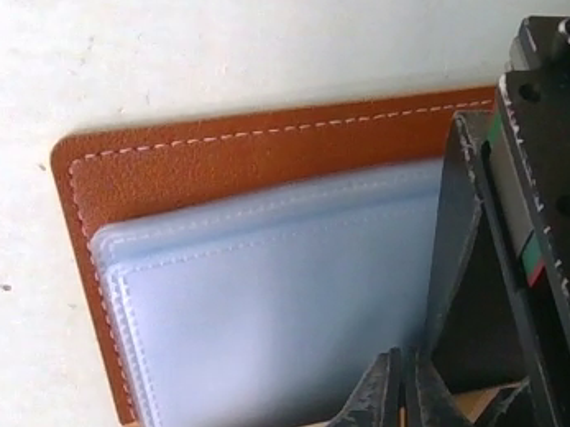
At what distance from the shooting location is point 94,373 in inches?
5.90

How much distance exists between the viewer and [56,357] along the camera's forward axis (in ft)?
0.483

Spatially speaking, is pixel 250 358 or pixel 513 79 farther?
pixel 250 358

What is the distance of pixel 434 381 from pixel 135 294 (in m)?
0.059

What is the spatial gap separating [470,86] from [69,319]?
0.093 metres

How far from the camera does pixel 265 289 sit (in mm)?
145

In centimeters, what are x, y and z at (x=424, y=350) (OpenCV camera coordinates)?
(3.0, 3.0, 14.9)

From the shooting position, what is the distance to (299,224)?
14.1 centimetres

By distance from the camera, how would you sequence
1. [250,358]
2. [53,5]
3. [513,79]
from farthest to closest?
1. [250,358]
2. [53,5]
3. [513,79]

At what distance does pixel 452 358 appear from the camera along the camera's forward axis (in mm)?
143

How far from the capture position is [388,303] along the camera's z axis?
0.492 ft

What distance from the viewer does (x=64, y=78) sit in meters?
0.131

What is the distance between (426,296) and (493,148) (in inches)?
2.00

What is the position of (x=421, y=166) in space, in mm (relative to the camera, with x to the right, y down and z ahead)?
(28, -10, 145)

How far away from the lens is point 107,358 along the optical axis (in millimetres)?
147

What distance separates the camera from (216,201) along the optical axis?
0.141 metres

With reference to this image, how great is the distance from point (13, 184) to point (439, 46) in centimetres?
8.3

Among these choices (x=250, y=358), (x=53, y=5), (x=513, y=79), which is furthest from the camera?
(x=250, y=358)

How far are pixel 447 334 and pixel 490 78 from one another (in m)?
0.055

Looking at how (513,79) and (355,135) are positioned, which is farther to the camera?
(355,135)

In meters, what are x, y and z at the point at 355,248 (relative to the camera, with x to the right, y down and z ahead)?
(0.015, 0.007, 0.145)
